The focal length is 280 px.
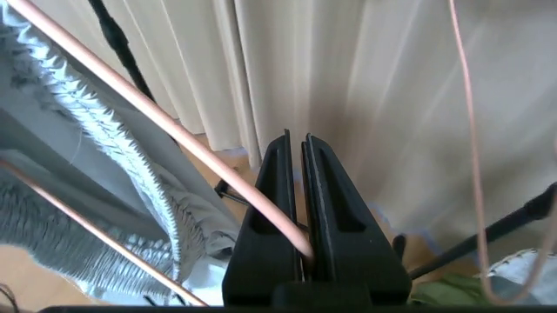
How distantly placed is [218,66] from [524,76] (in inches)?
25.99

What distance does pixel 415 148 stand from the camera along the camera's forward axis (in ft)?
2.395

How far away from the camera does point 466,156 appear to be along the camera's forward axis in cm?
69.9

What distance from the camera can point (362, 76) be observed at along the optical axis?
0.628 meters

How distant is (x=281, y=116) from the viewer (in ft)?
2.837

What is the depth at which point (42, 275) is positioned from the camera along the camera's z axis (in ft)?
3.446

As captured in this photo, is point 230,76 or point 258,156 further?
point 258,156

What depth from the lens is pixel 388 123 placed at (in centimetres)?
73.0

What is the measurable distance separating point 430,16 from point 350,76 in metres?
0.189

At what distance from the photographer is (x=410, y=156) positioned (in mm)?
766

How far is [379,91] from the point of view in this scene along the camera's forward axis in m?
0.676

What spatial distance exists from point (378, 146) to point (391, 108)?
158 millimetres

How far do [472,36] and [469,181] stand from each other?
1.477 ft

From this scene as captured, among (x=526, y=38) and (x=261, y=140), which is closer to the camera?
(x=526, y=38)

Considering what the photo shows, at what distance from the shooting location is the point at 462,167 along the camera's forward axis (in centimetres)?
73.3

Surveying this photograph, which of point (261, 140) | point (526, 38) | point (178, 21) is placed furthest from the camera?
point (261, 140)

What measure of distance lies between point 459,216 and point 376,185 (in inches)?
10.88

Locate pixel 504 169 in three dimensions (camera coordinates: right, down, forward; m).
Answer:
(0.560, 0.029, 0.687)

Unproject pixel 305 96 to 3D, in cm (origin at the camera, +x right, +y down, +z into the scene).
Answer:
(8.0, -16.6, 76.9)

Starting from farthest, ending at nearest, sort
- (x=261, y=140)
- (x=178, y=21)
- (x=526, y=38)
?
(x=261, y=140) > (x=178, y=21) > (x=526, y=38)

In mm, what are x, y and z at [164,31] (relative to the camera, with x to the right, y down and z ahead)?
(-322, -362, 803)

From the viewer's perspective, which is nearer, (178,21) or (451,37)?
(451,37)

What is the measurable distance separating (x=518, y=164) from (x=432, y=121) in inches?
9.46
